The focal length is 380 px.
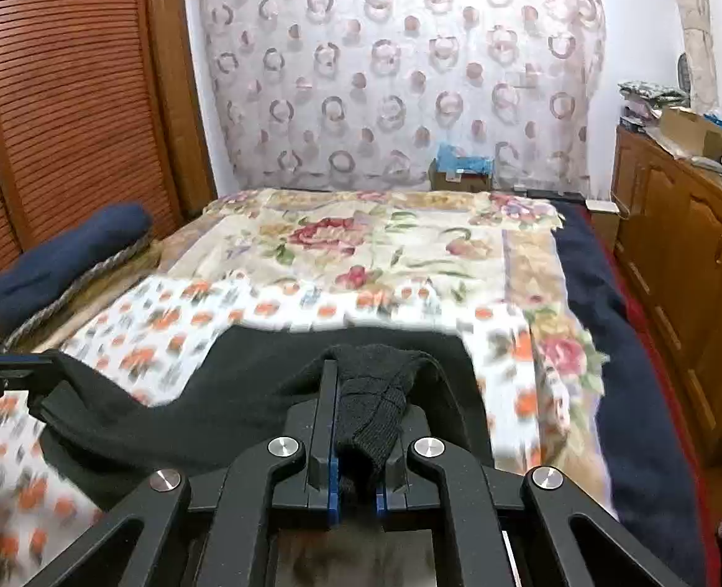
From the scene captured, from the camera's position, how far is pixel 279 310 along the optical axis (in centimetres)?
47.2

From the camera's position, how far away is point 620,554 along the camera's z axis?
50mm

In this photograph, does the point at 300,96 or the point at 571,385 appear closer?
the point at 571,385

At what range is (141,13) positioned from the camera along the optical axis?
95.5 centimetres

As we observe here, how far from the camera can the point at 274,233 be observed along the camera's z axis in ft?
4.083

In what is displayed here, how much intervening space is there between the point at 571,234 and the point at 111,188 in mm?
1499

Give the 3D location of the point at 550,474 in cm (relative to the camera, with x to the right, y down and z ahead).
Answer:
(4.2, 4.0, 7.3)

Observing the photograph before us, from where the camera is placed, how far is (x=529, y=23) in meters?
1.463

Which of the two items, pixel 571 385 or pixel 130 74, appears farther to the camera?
pixel 130 74

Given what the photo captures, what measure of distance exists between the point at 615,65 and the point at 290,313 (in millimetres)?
2066

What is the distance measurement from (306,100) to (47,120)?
149.3cm

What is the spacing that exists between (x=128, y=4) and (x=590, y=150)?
218.9cm

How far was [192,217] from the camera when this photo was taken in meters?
1.494

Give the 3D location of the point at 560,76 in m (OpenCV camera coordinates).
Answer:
(1.005, -1.067, 1.559)

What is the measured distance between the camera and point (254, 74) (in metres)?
1.952

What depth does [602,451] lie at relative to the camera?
0.494m

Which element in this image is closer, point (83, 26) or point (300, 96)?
point (83, 26)
